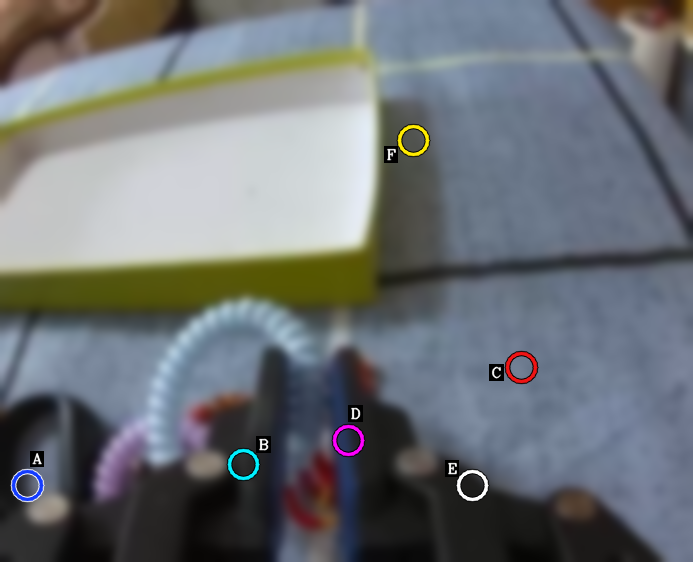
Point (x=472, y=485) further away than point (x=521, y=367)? No
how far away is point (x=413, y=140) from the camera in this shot Estimated at 25.7 centimeters.
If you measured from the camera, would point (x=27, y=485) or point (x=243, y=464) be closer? Point (x=243, y=464), it seems.
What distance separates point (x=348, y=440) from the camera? Point (x=348, y=440) sits about 8.4 centimeters away.
